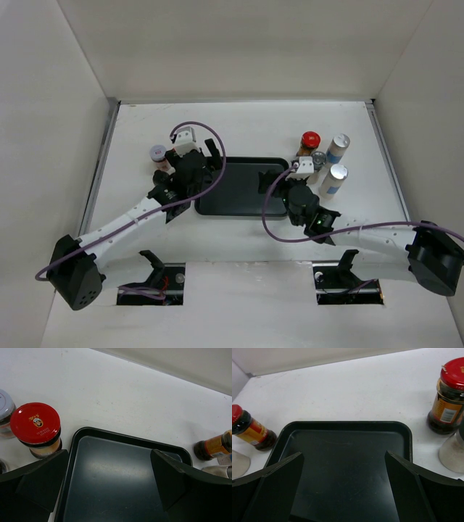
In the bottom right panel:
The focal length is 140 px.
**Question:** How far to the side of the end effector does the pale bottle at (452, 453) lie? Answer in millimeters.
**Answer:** Should be 177 millimeters right.

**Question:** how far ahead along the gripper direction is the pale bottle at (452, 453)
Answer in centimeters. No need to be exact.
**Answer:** Around 5 centimeters forward.

